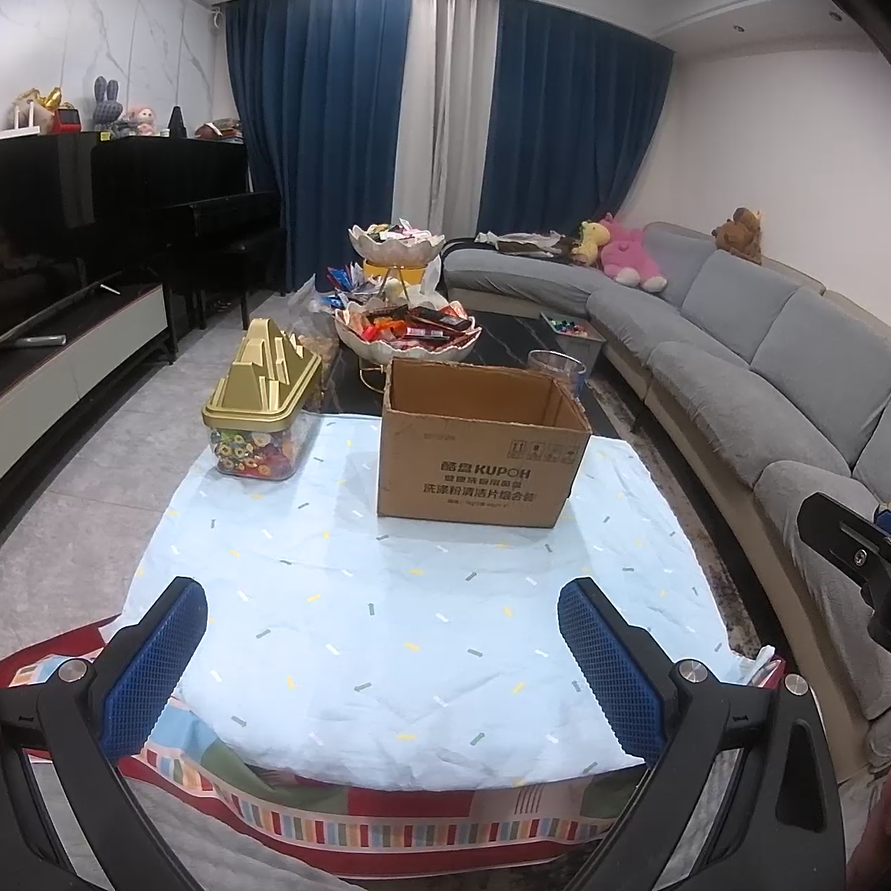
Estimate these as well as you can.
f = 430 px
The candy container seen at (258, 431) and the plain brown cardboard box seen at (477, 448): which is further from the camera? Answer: The candy container
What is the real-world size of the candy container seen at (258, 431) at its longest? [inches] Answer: About 8.4 inches
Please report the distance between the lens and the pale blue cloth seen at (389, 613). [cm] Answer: About 41.5 centimetres
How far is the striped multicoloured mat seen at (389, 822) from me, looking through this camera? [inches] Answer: About 12.8 inches
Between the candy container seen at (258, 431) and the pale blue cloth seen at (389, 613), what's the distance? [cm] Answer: About 27.3 centimetres
